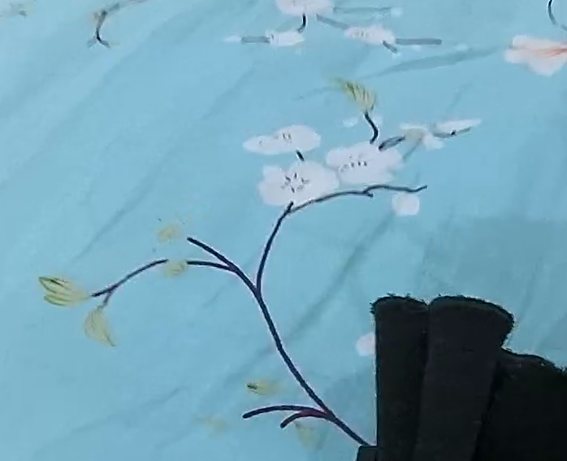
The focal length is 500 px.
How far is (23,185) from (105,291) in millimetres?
69

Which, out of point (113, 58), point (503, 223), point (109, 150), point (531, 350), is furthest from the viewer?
point (113, 58)

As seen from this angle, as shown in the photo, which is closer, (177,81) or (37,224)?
(37,224)

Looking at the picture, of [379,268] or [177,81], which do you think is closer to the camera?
[379,268]

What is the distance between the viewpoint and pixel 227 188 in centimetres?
17.4

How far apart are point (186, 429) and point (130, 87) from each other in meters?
0.148

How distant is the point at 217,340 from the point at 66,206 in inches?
3.18

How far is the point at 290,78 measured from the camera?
0.210 meters

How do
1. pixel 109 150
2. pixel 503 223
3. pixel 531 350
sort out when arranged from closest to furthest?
pixel 531 350 → pixel 503 223 → pixel 109 150

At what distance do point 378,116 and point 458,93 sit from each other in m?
0.041

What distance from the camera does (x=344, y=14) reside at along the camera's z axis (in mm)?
245

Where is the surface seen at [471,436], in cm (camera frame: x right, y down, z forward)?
(3.6, 4.0, 8.7)

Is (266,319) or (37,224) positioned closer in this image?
(266,319)

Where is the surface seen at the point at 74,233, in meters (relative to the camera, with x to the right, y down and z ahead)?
(-0.074, -0.002, 0.167)

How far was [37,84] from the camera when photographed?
21.8 centimetres

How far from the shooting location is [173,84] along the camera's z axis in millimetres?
210

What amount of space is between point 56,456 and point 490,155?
0.180 m

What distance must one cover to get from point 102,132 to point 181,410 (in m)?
0.119

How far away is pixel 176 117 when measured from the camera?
19.7 cm

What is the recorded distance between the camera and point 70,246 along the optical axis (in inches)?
6.44

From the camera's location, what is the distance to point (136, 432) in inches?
5.04

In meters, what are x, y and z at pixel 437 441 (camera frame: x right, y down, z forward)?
(0.029, 0.040, 0.088)

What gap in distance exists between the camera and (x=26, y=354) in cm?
14.3
